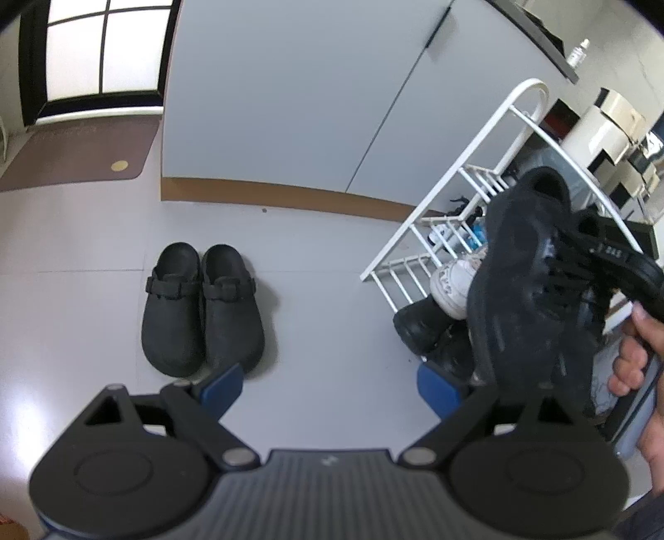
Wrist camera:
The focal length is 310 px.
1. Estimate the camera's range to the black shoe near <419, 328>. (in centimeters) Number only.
63.5
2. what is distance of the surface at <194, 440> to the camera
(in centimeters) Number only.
6.8
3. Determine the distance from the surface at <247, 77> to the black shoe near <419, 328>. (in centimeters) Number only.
63.7
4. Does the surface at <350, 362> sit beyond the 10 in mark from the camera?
Yes
